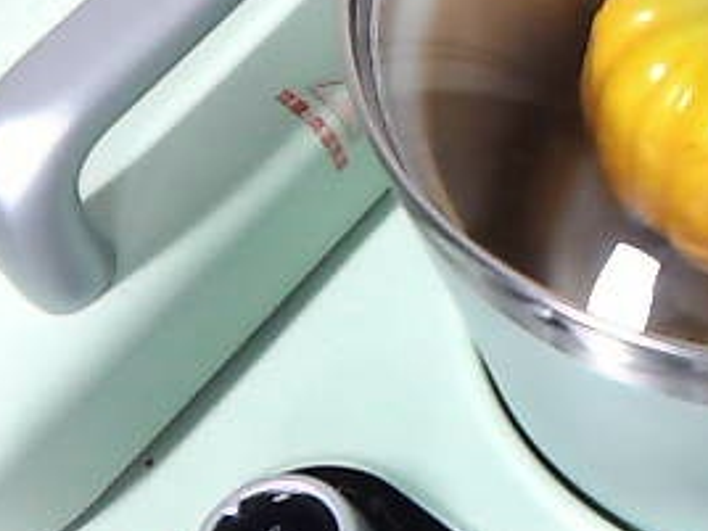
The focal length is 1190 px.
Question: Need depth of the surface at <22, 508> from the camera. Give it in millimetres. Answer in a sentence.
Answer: The surface at <22, 508> sits 253 mm from the camera.

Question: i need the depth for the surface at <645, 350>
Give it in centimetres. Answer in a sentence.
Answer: Seen from the camera, the surface at <645, 350> lies at a depth of 15 cm.

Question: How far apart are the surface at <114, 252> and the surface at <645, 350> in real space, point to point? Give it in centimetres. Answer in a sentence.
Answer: Taking depth into account, the surface at <114, 252> and the surface at <645, 350> are 13 cm apart.

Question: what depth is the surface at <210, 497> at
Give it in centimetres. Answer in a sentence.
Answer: From the lens, the surface at <210, 497> is about 26 cm away.

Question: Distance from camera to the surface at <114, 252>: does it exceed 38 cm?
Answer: no

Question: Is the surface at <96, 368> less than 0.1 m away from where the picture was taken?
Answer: no

